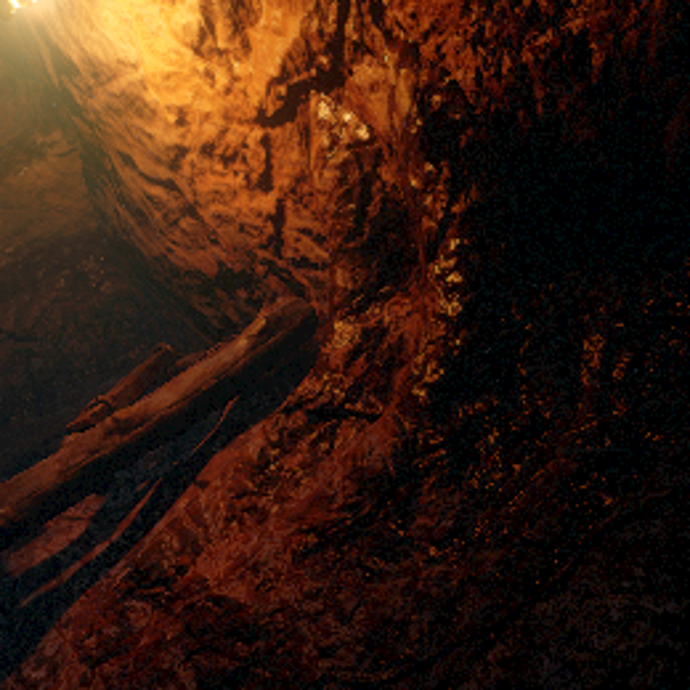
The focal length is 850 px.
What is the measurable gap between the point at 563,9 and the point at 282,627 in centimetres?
271

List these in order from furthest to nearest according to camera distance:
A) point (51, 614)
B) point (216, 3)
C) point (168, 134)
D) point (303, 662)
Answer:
1. point (168, 134)
2. point (51, 614)
3. point (216, 3)
4. point (303, 662)

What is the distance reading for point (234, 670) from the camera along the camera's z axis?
339 cm

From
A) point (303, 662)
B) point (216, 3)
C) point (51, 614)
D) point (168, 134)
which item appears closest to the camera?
point (303, 662)

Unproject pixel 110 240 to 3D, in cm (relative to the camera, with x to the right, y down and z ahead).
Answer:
(-253, -115, 923)

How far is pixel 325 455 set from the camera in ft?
14.9

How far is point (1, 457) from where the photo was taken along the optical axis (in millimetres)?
8650

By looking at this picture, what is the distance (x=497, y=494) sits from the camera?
11.3 feet

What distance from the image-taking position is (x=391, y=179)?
15.6 feet

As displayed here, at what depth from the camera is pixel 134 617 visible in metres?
4.20

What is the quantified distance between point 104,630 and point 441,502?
1.82m

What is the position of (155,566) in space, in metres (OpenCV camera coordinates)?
(-0.95, 1.10, 4.39)

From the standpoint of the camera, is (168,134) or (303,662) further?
(168,134)

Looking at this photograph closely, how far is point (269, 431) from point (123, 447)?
1.47m

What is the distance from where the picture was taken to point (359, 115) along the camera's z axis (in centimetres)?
477

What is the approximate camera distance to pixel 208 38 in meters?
5.65

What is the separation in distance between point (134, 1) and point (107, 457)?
3148 millimetres

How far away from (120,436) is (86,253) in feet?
14.1

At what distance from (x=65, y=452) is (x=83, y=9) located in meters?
3.40

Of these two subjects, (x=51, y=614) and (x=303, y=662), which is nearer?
(x=303, y=662)

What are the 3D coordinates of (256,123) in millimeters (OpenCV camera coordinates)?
(-606, -1525, 5747)

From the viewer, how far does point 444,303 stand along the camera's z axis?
4.04 metres
